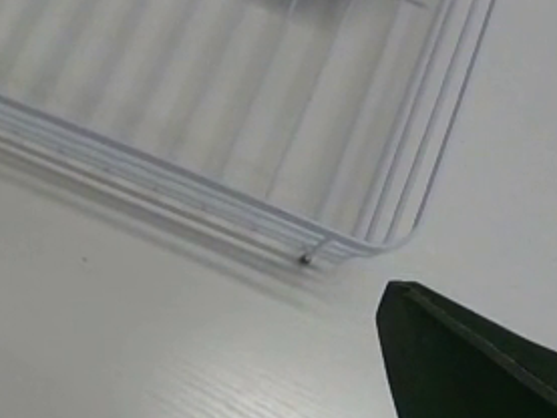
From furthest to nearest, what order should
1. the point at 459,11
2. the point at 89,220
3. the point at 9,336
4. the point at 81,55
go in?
the point at 459,11 → the point at 81,55 → the point at 89,220 → the point at 9,336

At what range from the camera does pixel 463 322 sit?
0.394 ft

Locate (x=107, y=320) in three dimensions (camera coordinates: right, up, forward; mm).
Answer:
(-96, -63, 437)

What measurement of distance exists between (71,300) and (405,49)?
0.262 m

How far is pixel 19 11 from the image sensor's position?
0.494 metres

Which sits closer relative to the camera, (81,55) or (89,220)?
(89,220)

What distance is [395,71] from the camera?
51.2cm

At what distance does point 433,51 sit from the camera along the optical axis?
51.2 centimetres

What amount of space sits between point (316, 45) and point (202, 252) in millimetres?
156

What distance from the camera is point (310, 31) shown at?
1.688ft

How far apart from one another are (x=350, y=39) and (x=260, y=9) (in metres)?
0.061

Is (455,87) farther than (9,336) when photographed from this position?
Yes

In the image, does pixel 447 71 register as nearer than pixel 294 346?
No

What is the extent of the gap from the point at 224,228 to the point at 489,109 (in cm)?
18.2

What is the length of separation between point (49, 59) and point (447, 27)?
0.256 meters

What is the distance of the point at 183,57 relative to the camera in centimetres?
49.7

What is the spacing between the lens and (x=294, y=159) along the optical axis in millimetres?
484

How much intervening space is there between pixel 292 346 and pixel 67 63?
223 mm

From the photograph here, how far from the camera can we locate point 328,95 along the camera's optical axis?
50.1 cm

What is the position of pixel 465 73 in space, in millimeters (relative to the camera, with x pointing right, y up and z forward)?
(115, 86, 518)

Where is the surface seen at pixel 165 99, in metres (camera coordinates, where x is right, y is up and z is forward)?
(-0.070, 0.068, 0.486)

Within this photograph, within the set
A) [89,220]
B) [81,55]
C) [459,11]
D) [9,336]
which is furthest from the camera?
[459,11]

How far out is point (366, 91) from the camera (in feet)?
1.657
